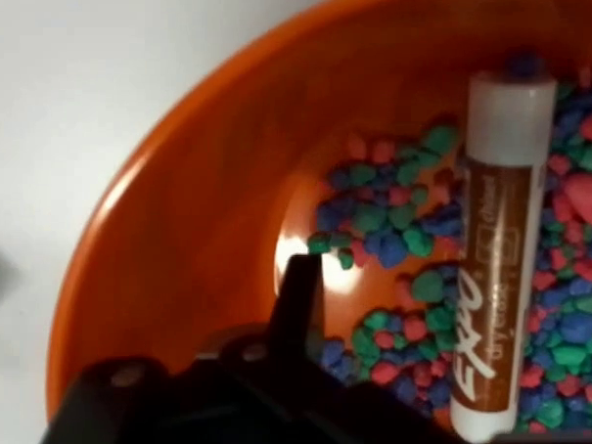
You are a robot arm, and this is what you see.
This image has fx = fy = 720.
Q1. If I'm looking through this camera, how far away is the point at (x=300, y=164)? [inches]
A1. 7in from the camera.

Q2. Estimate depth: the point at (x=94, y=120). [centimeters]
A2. Close to 18cm.

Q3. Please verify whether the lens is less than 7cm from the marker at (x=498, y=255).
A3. Nope.

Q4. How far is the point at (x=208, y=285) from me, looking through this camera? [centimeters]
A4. 17cm.

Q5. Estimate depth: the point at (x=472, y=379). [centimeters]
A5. Somewhere near 18cm.

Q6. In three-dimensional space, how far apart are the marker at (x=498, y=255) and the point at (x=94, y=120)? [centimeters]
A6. Roughly 10cm.

